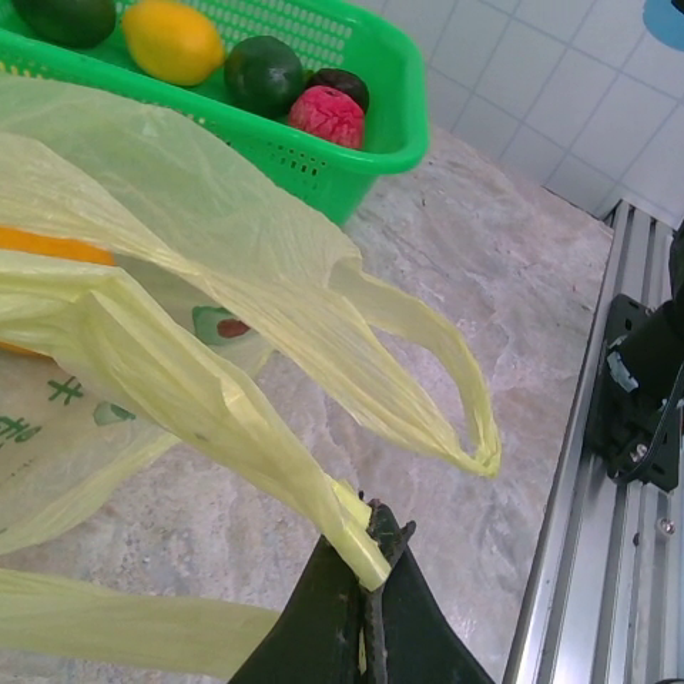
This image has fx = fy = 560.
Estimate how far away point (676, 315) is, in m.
0.380
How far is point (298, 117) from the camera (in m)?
0.452
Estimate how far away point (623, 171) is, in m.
0.656
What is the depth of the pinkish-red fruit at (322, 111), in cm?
45.0
